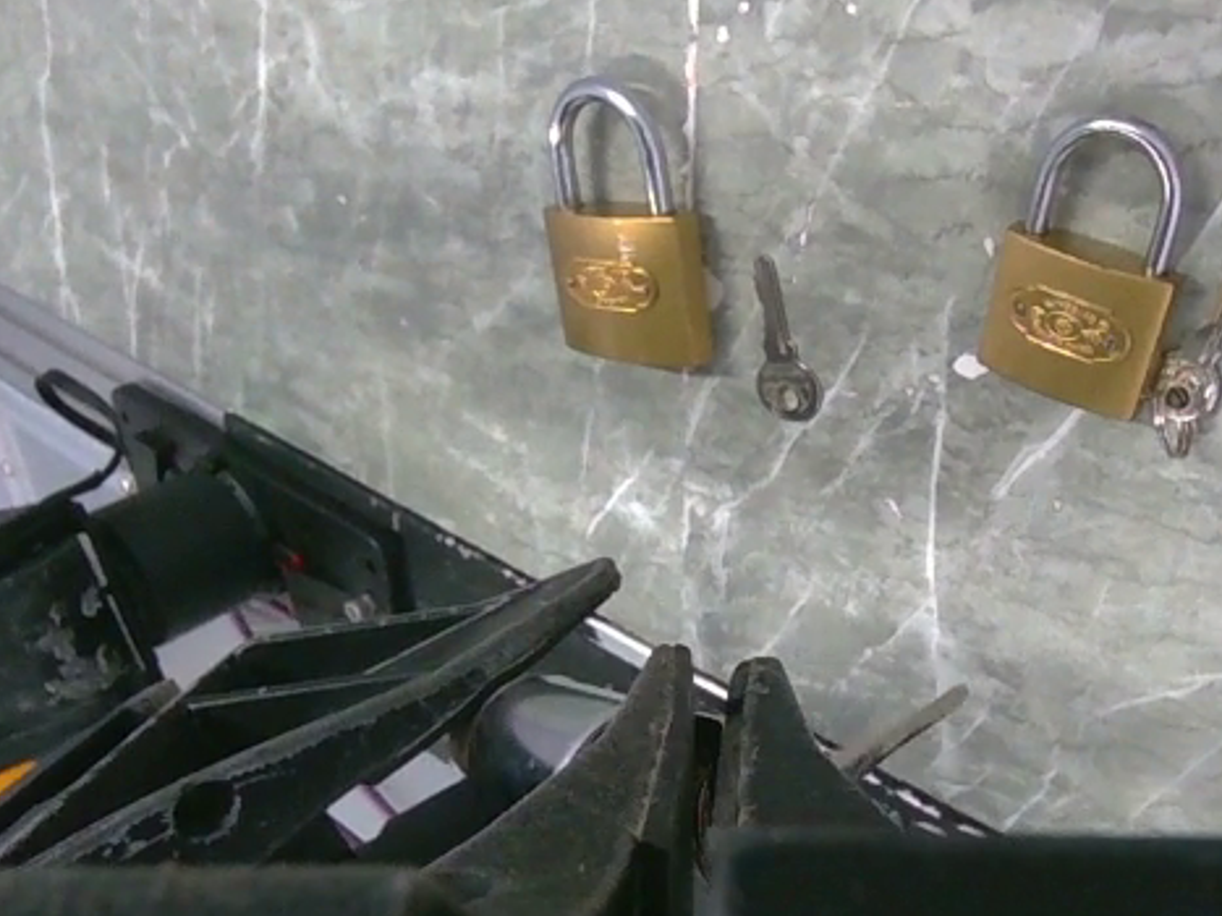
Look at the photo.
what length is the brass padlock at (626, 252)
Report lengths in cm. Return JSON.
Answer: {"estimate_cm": 7.1}
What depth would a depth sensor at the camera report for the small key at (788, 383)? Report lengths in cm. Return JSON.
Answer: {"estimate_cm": 29.7}
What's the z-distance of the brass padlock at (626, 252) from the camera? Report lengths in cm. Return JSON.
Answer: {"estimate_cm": 29.1}
